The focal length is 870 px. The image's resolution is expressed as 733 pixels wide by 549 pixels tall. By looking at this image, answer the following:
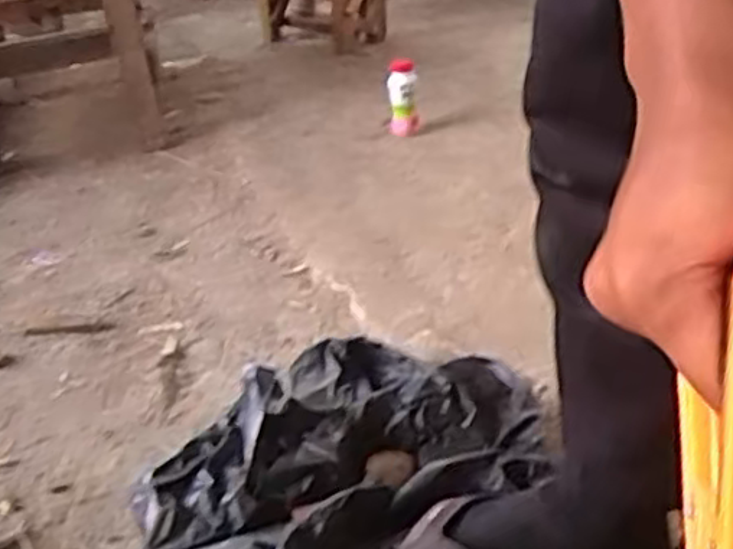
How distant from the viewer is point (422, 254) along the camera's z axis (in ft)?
4.10

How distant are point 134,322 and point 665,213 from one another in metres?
1.01

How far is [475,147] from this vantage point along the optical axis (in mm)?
1569

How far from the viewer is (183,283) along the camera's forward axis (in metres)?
1.26

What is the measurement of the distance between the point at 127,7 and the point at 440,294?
0.88 m

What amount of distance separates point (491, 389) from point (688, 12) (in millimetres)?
637

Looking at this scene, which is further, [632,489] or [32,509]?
[32,509]

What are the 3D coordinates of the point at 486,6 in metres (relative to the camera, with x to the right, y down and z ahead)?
(0.311, -0.710, 2.257)

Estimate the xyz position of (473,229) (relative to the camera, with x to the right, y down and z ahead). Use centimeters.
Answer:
(15.3, -7.0, 129.9)

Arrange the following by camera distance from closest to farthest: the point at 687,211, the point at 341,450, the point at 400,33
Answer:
1. the point at 687,211
2. the point at 341,450
3. the point at 400,33

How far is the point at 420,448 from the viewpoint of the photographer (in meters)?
0.86

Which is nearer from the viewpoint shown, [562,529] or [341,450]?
[562,529]

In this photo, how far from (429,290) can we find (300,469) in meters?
0.41

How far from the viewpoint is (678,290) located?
25.4cm

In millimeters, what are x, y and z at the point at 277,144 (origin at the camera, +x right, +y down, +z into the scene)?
(-179, -258, 1677)

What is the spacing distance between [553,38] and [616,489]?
358 millimetres

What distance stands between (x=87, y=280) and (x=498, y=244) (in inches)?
23.95

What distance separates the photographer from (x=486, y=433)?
0.86 meters

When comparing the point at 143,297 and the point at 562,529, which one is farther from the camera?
the point at 143,297

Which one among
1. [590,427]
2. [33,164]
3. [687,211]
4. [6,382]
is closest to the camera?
[687,211]

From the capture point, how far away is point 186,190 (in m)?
1.55

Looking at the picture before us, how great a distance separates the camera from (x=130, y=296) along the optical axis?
1.24 m

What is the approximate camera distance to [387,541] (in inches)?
29.23
